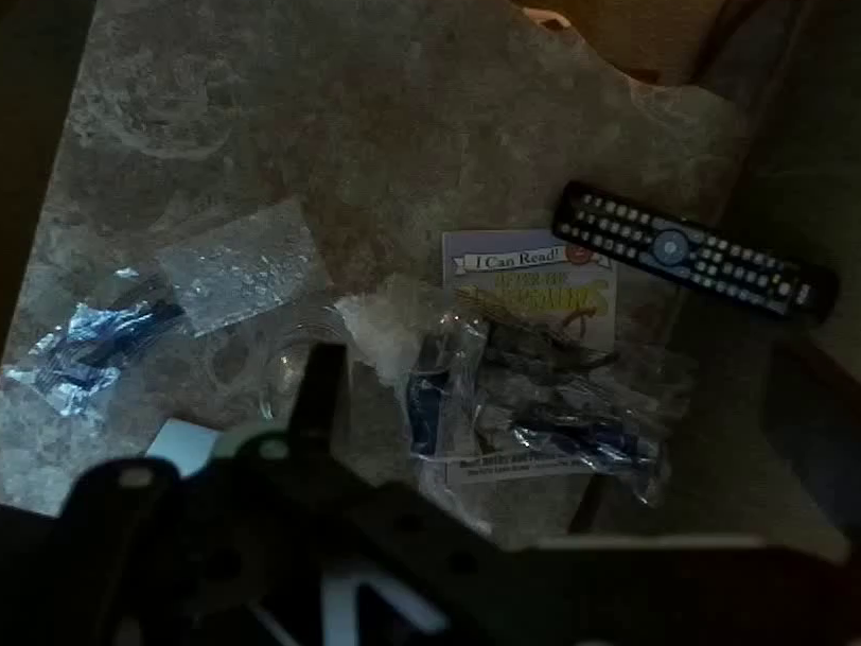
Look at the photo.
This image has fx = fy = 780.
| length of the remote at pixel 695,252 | 21.6 centimeters. |
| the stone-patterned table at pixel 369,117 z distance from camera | 64.2 centimeters. |
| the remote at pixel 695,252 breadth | 4.7 centimeters. |
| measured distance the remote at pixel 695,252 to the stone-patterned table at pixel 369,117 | 27.9 centimeters. |
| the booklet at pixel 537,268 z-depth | 67.4 centimeters. |
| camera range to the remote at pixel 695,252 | 58.3 centimeters. |
